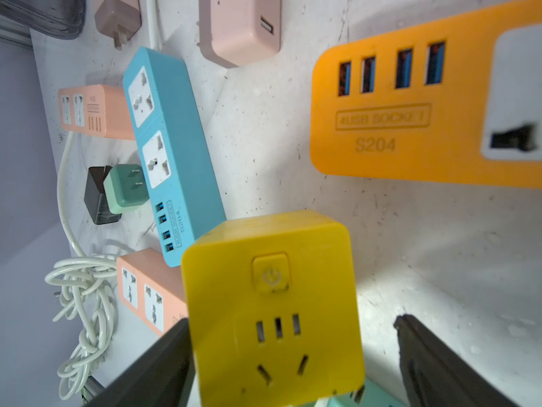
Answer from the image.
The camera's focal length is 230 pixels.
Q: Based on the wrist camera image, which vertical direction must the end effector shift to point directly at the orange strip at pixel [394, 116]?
The gripper should go up.
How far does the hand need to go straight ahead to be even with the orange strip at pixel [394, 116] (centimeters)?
Roughly 2.4 centimeters ahead of the tips.
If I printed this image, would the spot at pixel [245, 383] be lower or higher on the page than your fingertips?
The spot at pixel [245, 383] is lower in the image.
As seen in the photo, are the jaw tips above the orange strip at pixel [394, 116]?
No.
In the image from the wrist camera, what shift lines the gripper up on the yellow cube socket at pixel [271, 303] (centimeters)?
0.8 centimeters to the left and 2.8 centimeters up should do it.
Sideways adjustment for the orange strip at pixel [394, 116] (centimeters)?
From here, 3.6 centimeters to the right.
